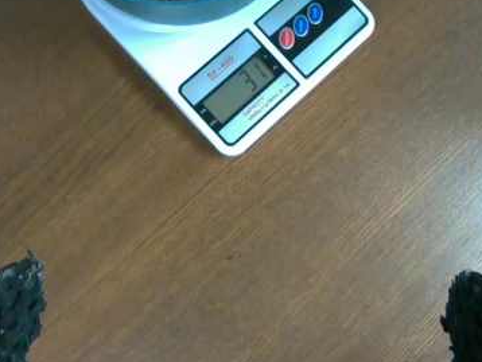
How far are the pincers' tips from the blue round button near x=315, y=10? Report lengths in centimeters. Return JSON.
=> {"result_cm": 26.5}
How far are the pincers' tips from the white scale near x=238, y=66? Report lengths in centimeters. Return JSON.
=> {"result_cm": 23.3}
